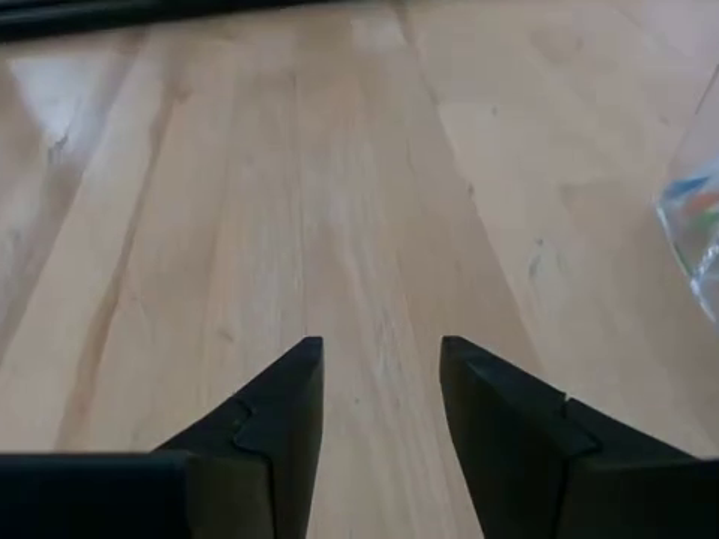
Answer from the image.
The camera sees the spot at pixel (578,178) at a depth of 27.3 cm.
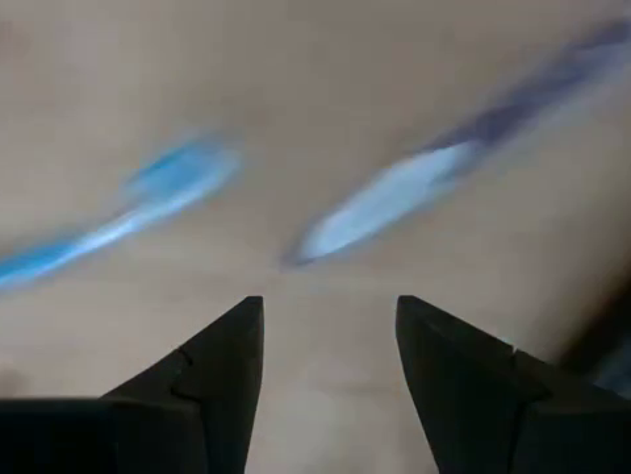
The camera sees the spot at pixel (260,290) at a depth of 18.0 cm.
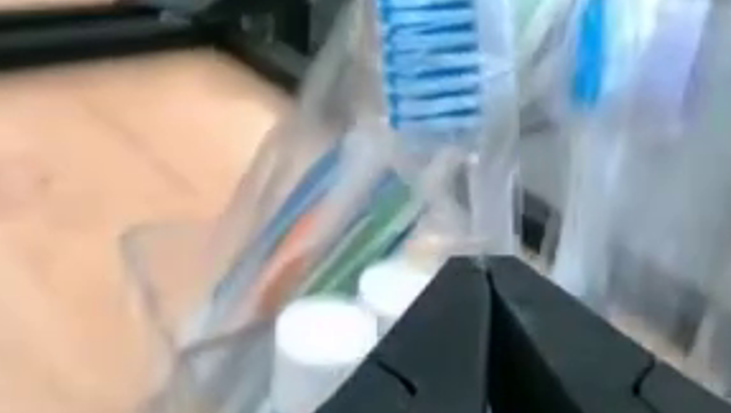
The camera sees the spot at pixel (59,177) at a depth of 41.8 cm.
